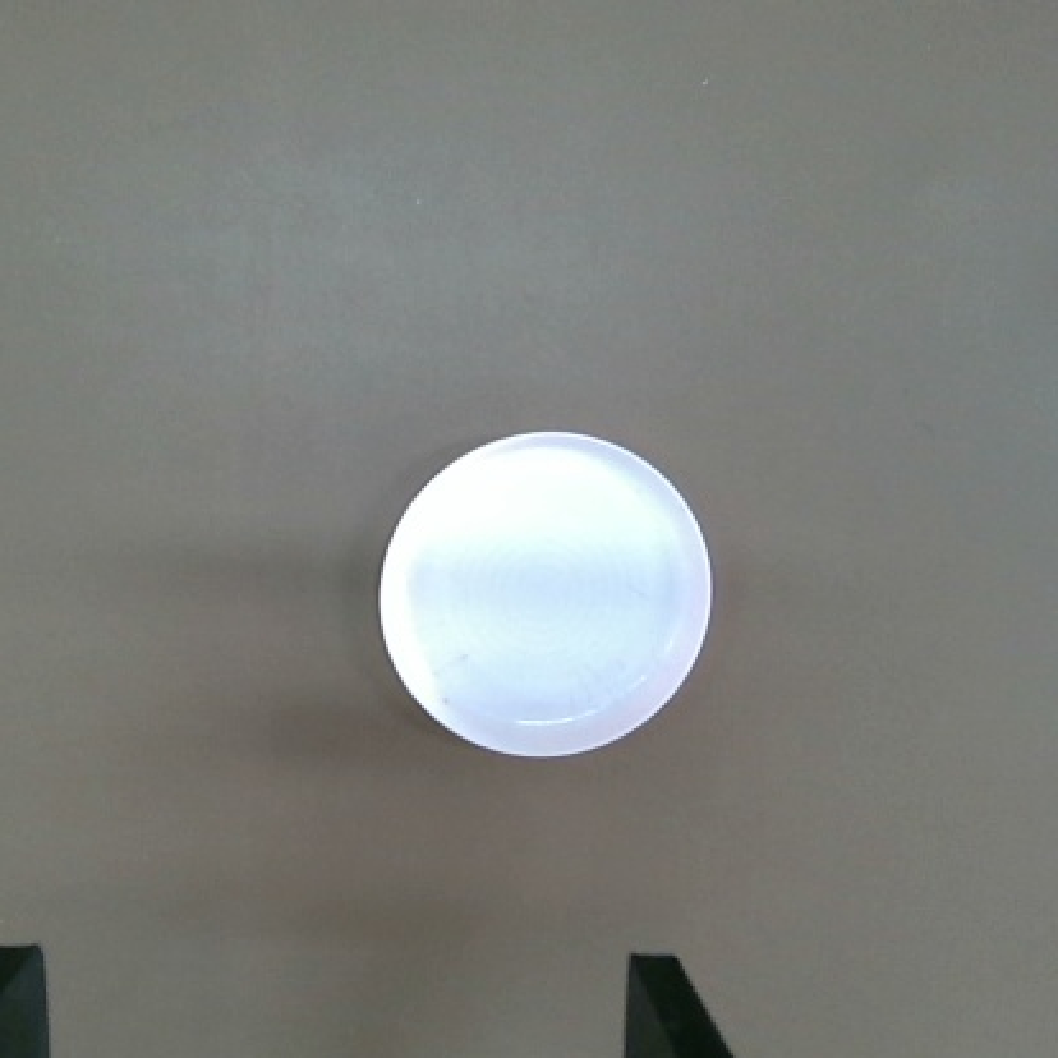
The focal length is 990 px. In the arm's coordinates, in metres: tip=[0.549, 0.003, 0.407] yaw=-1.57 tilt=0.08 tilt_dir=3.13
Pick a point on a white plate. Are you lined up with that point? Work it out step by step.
White plate: pixel (548, 563)
Spot straight below the gripper: (384, 586)
Offset right in the picture ≈ 0.093 m
Offset up in the picture ≈ 0.011 m
Picture right, in the arm's axes = (cos(yaw), sin(yaw)) = (cos(-1.57), sin(-1.57)) = (0.001, -1.000)
Picture up, in the arm's axes = (-sin(yaw), cos(yaw)) = (1.000, 0.001)
Move = offset right · picture right + offset up · picture up = 0.093 · (0.001, -1.000) + 0.011 · (1.000, 0.001) = (0.011, -0.093) m
New position = tip + move = (0.549, 0.003) + (0.011, -0.093) = (0.560, -0.090) m
Length of the move = √(0.011² + (-0.093)²) = 0.094 m
Lined up (within 0.02 m)? 0.094 ≥ 0.02, so no
